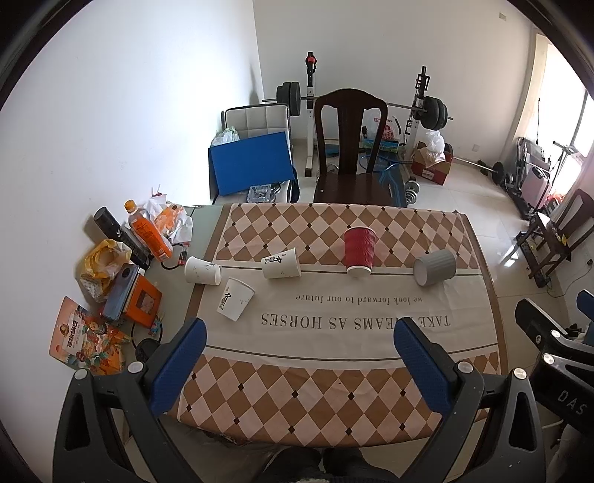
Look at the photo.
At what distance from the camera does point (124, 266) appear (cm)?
Depth: 48 centimetres.
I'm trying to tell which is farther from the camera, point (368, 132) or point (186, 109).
It would be point (368, 132).
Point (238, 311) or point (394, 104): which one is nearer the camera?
Looks like point (238, 311).
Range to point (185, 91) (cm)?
About 73 centimetres.
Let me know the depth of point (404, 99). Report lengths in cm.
Around 173 centimetres.
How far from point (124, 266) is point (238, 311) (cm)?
34 centimetres or so.
